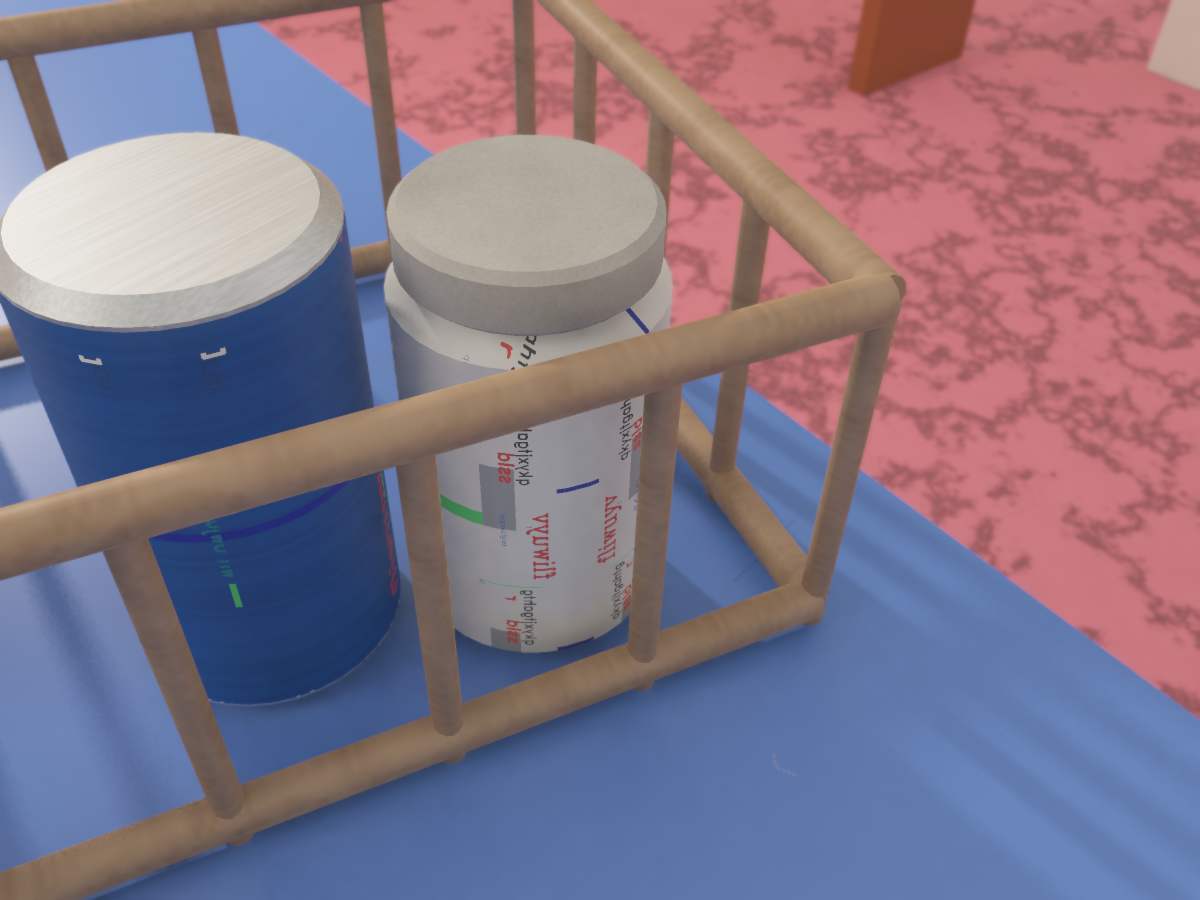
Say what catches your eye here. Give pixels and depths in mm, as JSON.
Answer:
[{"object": "jar", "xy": [513, 298], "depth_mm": 212}]

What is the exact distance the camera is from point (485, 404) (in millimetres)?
197

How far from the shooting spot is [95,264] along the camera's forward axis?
0.657ft

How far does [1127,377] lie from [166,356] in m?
1.65

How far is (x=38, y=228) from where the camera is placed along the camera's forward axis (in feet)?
0.68

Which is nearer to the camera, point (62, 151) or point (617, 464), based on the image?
point (617, 464)

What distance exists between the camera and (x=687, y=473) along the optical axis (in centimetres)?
34.0

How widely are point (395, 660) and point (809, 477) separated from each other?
0.13 m

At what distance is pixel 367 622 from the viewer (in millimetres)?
276

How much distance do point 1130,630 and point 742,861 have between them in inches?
46.96

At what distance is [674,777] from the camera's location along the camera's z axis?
265mm

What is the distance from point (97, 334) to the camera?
19.5 centimetres

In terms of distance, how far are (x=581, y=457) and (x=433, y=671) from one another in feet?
0.18

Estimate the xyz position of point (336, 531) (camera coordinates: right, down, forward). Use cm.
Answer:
(-5.8, 1.8, 24.9)

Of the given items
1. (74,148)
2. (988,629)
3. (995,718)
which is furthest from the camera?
(74,148)

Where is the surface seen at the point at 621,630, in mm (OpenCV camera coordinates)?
(6, 47, 296)

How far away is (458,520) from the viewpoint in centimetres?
25.6

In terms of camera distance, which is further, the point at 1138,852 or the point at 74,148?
the point at 74,148
